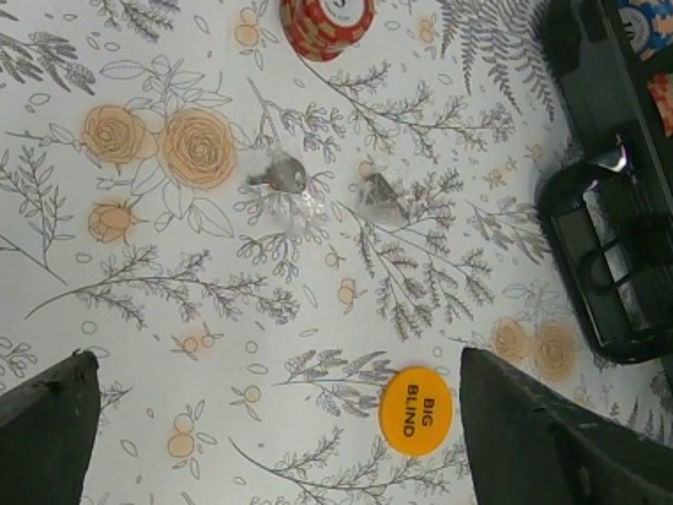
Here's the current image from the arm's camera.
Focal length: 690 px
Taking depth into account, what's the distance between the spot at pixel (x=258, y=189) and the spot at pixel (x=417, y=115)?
~11.3 centimetres.

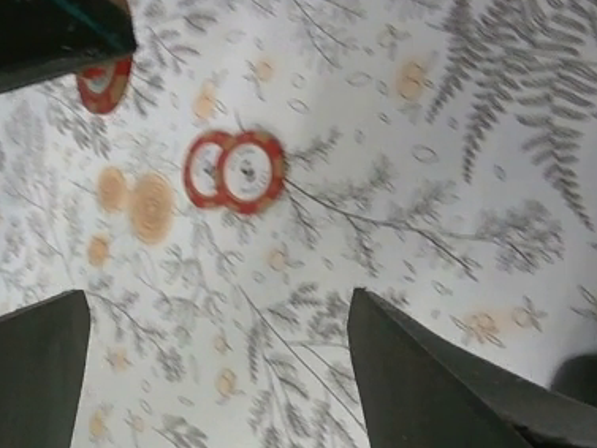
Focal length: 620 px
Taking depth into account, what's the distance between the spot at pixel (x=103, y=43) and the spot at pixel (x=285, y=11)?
~14.2 centimetres.

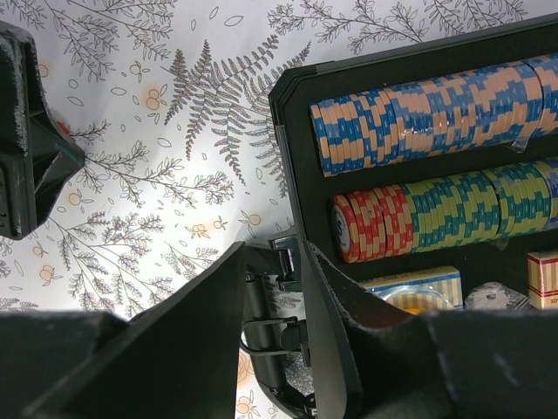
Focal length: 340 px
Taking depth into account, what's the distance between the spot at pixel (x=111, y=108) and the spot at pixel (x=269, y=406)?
~26.4 centimetres.

